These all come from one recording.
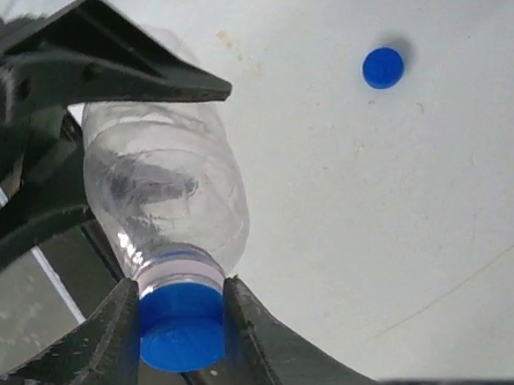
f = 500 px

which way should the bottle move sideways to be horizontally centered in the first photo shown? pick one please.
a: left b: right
b
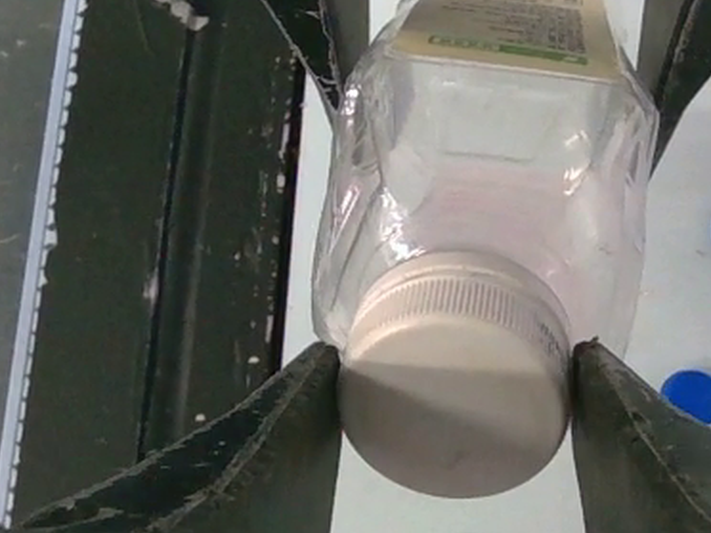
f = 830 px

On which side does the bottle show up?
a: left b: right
b
